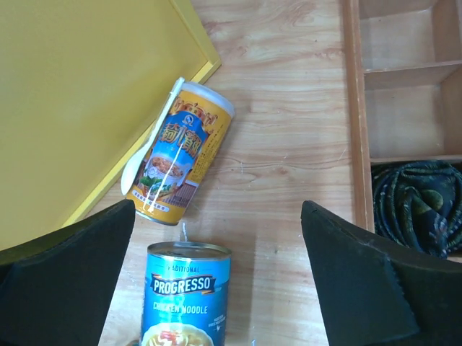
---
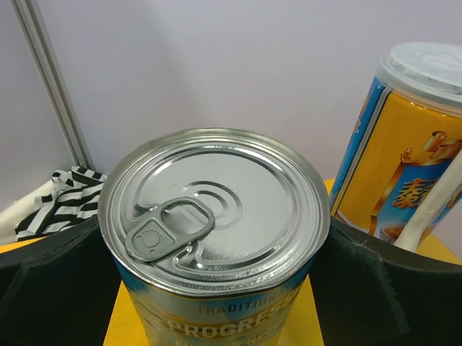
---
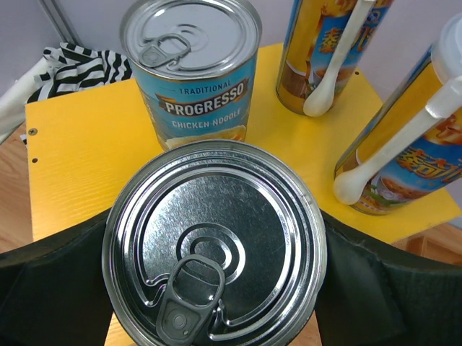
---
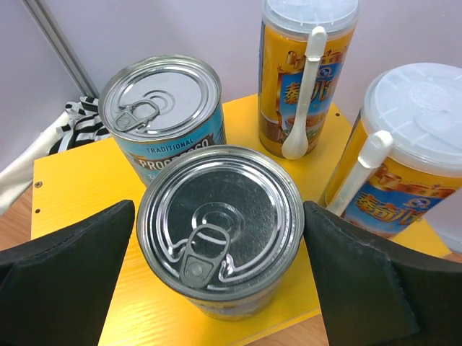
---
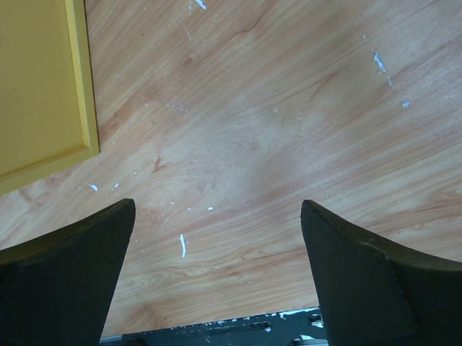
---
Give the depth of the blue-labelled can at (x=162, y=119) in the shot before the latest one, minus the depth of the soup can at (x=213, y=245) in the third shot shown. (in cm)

8.5 centimetres.

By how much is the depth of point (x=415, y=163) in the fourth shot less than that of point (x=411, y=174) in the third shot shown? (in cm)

4.6 centimetres.

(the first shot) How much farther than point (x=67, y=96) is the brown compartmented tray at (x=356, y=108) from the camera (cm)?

4.0 centimetres.

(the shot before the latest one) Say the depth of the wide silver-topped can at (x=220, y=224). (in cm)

14.2 centimetres.

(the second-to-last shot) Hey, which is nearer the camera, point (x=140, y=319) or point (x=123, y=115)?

Point (x=123, y=115).

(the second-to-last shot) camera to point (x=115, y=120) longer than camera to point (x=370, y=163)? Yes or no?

Yes.

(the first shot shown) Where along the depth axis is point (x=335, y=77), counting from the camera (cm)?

31.3 centimetres.

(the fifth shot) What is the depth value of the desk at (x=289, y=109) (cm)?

21.6 centimetres.

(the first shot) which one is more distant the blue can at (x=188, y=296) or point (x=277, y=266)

Point (x=277, y=266).

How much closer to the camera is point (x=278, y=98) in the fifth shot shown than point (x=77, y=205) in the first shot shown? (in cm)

13.5 centimetres.

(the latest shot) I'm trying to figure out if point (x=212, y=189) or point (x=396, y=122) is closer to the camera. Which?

Point (x=396, y=122).

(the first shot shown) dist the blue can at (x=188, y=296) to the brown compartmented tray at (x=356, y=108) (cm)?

23.2 centimetres.

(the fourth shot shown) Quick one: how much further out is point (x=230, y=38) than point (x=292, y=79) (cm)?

25.7 centimetres.

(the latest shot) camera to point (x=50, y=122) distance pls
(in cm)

26.5 centimetres.

